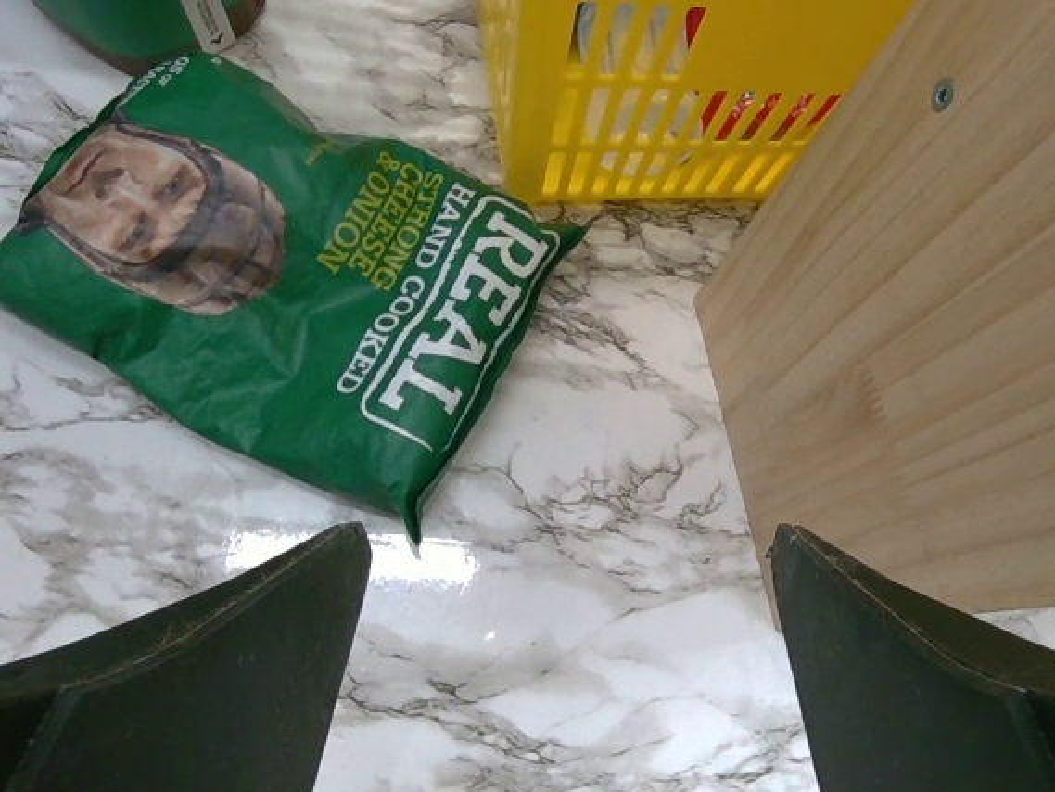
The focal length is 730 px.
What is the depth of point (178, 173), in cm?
31.6
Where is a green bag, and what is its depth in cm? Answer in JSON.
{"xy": [316, 295], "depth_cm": 34.8}
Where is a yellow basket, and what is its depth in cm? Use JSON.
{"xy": [627, 101], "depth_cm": 34.6}
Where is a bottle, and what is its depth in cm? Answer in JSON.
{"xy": [134, 36], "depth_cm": 36.4}
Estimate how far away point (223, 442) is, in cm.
33.3
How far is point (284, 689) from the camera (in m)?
0.112
